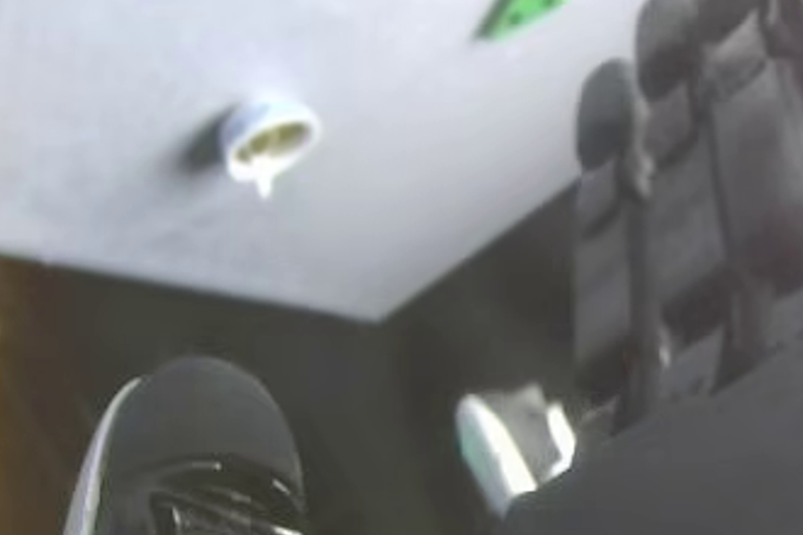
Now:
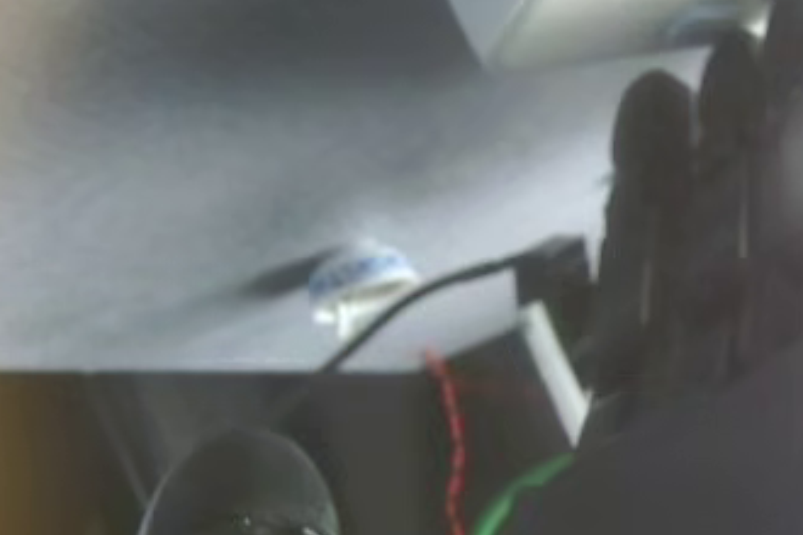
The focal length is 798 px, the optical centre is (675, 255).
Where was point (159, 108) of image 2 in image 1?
out of view
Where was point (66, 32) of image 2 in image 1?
out of view
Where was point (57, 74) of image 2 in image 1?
out of view
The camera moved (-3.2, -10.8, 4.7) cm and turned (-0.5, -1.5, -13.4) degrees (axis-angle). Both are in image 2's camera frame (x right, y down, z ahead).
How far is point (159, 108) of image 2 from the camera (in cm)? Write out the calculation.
Match in image 1: out of view, so can't triangulate
Depth by eye: about 16.9 cm
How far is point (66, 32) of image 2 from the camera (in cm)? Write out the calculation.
Match in image 1: out of view, so can't triangulate
Depth by eye: about 13.6 cm
